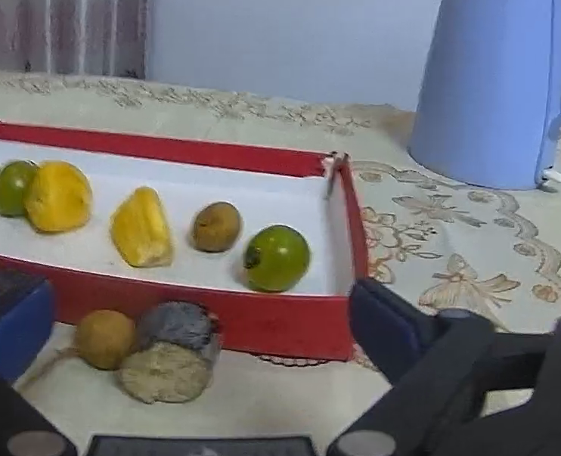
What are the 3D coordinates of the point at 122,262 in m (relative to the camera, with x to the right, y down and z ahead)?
(-0.089, 0.020, 0.310)

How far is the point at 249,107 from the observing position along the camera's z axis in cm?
65.8

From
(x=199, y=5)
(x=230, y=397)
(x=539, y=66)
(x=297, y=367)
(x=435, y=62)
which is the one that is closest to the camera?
(x=230, y=397)

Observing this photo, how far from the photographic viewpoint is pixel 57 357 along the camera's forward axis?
0.23 metres

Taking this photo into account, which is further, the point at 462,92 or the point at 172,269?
the point at 462,92

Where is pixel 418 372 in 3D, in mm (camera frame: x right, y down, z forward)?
(20, 21, 79)

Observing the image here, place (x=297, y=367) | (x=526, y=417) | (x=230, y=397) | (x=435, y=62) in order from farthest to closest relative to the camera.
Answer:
(x=435, y=62) → (x=297, y=367) → (x=230, y=397) → (x=526, y=417)

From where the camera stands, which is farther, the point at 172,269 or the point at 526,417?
the point at 172,269

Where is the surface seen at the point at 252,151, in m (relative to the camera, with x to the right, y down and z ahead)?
(-0.020, -0.056, 0.410)

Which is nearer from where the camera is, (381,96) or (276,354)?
(276,354)

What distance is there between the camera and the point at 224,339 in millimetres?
249

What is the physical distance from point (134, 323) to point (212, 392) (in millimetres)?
46

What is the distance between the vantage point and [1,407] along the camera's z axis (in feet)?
0.21

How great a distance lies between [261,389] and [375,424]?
17.5 centimetres

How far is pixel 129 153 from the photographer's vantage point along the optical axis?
40.7cm

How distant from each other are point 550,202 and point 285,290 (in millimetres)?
308

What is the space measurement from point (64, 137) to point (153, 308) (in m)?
0.23

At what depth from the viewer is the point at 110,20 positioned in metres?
1.35

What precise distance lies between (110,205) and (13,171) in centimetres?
7.1

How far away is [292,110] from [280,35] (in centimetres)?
65.4

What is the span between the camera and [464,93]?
0.49 meters

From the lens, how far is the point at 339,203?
375 mm

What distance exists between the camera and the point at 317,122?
632mm
